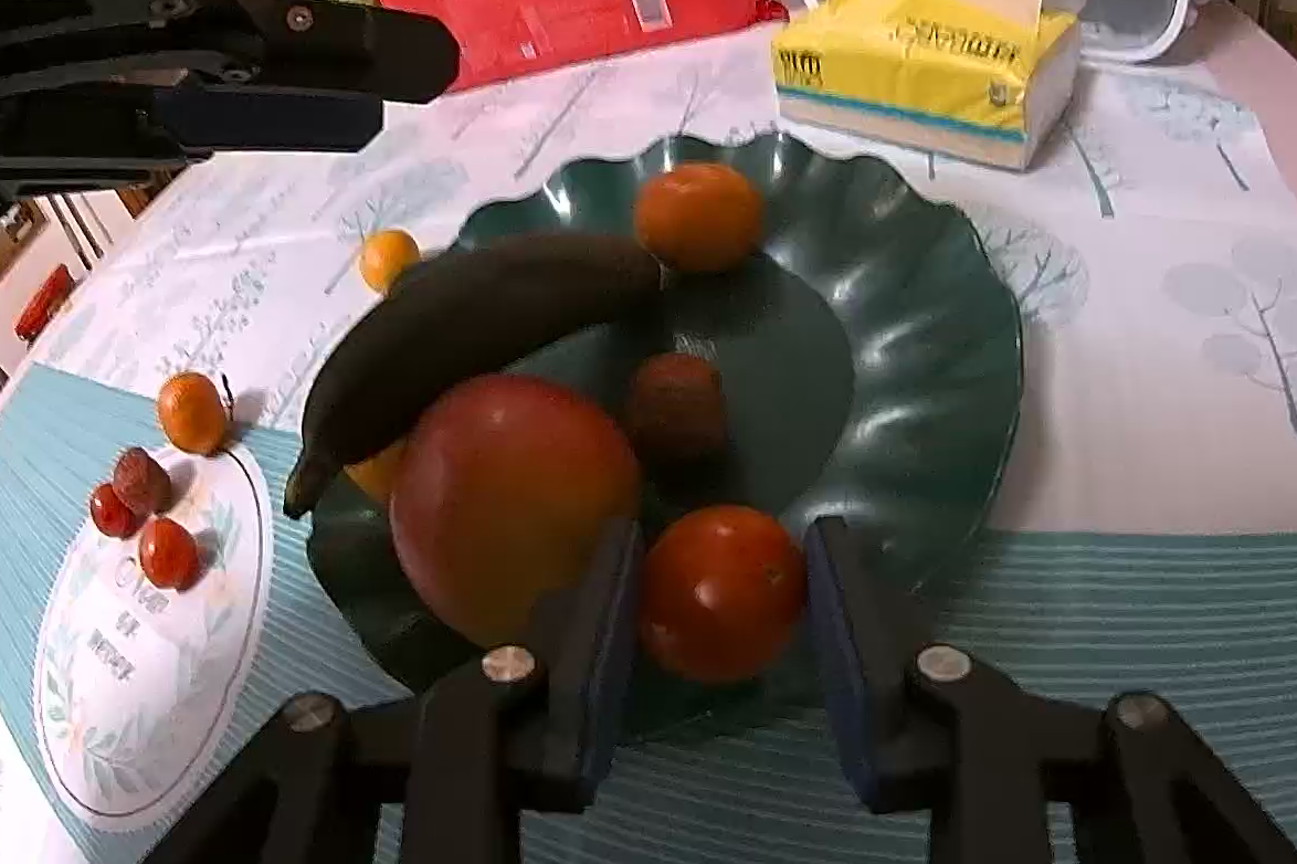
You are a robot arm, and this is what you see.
Sliding the green plate at 924,317 over to the large red-orange fruit at 509,499 would move it in the image in this vertical direction: down.
toward the large red-orange fruit at 509,499, the camera-relative depth direction for the green plate at 924,317: closer
compared to the green plate at 924,317, the orange at 697,214 is more to the left in this shot.
Since the red tomato at 721,590 won't move, the green plate at 924,317 must go to the left in the image to meet it.
toward the red tomato at 721,590, the camera-relative depth direction for the small brown fruit at 677,406: closer
